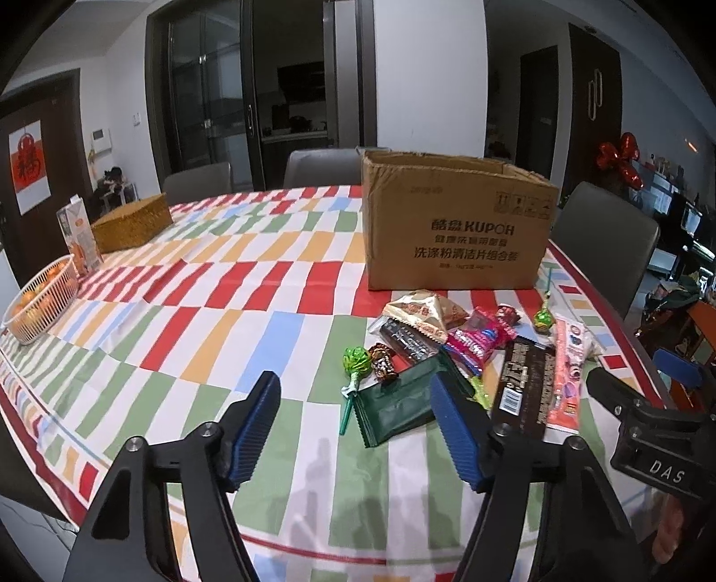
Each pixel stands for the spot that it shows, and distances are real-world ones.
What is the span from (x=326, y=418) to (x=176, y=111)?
2.165 meters

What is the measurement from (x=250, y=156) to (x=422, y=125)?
1048 millimetres

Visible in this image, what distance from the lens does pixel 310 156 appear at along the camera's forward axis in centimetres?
81.8

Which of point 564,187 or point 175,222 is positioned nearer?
point 175,222

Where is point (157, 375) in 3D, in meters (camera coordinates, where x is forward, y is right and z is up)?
(0.230, -0.209, -0.075)

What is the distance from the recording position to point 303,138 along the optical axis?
2.958m

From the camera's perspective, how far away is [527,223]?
0.863ft

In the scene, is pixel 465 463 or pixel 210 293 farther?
pixel 210 293

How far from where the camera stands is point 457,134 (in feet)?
3.924

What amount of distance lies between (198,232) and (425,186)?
519 millimetres

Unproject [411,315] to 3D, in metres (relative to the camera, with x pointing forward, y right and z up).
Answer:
(0.259, 0.055, -0.010)

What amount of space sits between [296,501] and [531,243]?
35.4cm

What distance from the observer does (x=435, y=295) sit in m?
0.258

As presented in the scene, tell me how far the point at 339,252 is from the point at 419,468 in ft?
1.064

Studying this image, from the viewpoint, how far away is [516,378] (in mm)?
205

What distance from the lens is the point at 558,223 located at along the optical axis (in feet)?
2.336

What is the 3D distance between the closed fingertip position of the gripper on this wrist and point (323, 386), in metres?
0.109

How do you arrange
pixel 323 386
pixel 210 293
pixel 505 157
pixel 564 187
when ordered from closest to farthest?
pixel 323 386, pixel 210 293, pixel 564 187, pixel 505 157

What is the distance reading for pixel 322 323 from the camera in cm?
29.2

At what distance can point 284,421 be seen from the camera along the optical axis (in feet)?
0.662

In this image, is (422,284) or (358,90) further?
(358,90)

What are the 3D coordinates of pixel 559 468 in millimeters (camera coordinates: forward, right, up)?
(53, 60, -48)

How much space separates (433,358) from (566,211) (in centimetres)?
85.9

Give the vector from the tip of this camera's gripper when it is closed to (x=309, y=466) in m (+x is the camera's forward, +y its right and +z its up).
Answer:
(0.041, -0.032, -0.081)

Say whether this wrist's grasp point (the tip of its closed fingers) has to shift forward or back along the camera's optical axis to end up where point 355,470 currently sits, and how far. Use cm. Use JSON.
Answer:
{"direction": "forward", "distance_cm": 3.8}

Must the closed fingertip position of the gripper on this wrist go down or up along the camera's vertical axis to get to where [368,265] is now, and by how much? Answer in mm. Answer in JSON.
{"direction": "up", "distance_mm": 79}

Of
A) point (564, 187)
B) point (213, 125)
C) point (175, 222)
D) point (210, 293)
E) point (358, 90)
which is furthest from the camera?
point (564, 187)
